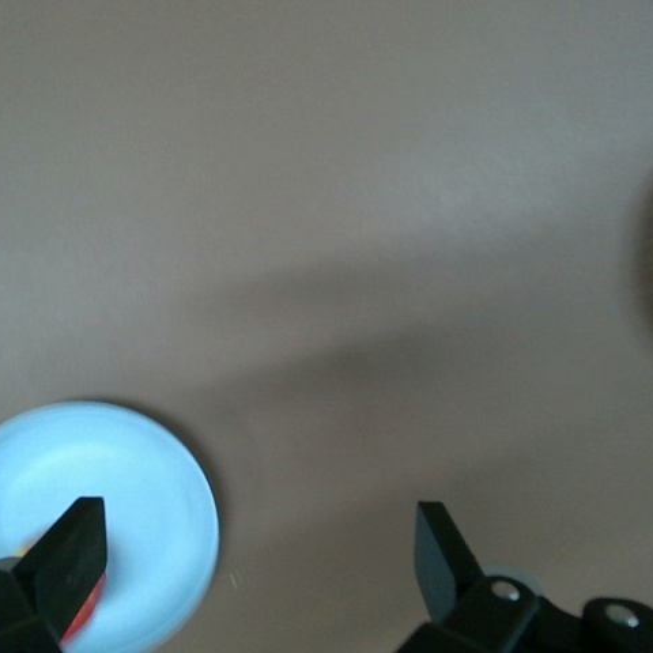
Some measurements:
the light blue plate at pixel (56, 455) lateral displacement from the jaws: left 6.7 in
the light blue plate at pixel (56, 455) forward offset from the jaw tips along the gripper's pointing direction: 9.0 in
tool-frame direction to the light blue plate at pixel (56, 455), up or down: down
